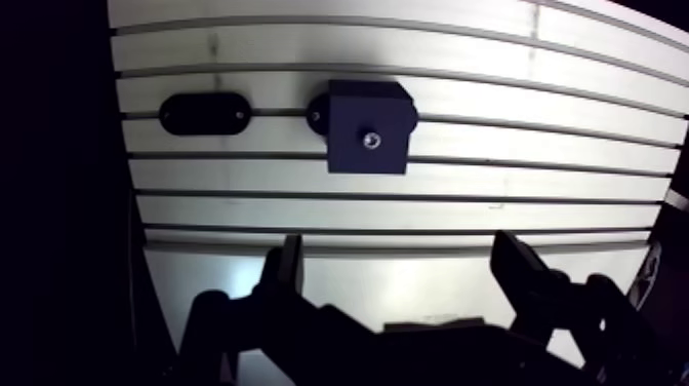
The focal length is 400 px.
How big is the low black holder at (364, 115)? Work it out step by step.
Real size ≈ 8.9 cm
Edges: (361, 173), (363, 82)
Apparent size = √((363 − 361)² + (173 − 82)²) = 91 px
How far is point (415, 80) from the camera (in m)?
0.397
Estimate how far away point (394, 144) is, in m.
0.357
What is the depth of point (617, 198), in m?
0.473
